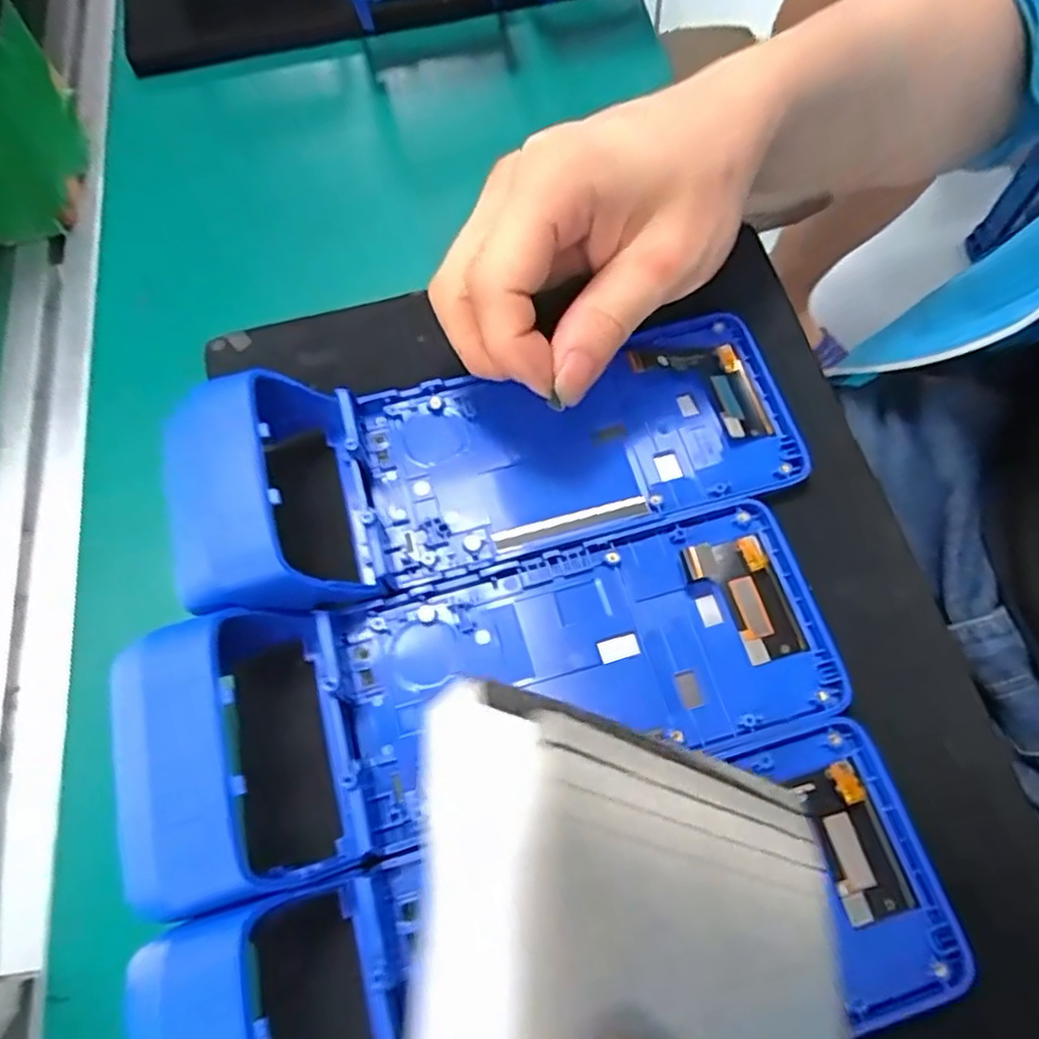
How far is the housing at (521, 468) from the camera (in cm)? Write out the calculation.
Edges: (167, 507), (799, 432)
Physical size ≈ 23.0 cm
Size in the image = sqrt((799 - 167)^2 + (507 - 432)^2) = 636 px
Focal length ≈ 700 px
Distance = focal length * physical size / size in the image = 700 * 23.0 / 636 = 25.3 cm
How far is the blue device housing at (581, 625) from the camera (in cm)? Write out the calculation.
Edges: (116, 802), (812, 591)
Physical size ≈ 23.0 cm
Size in the image = sqrt((812 - 116)^2 + (802 - 591)^2) = 727 px
Distance = focal length * physical size / size in the image = 700 * 23.0 / 727 = 22.1 cm
